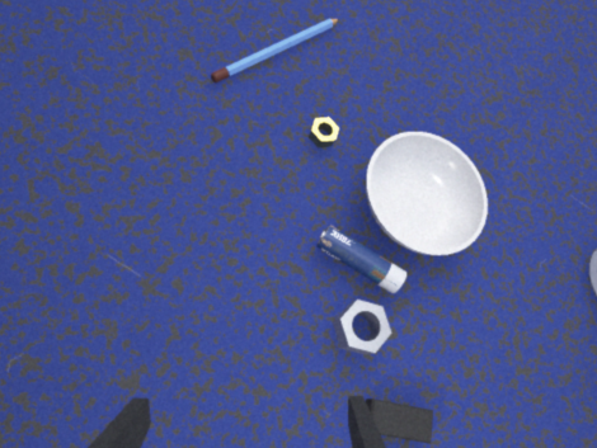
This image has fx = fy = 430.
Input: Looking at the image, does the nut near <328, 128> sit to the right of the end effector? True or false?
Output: True.
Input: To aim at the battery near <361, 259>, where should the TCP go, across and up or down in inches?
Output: Right: 2.6 inches, then up: 1.0 inches.
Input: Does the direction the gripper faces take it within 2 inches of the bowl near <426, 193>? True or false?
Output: False.
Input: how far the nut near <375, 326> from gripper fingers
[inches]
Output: Around 5.9 inches.
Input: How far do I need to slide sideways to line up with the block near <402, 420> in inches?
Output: Right: 3.5 inches.
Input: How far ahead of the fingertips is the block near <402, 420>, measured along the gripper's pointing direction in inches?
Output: Around 3.9 inches.
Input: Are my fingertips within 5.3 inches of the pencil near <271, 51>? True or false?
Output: False.
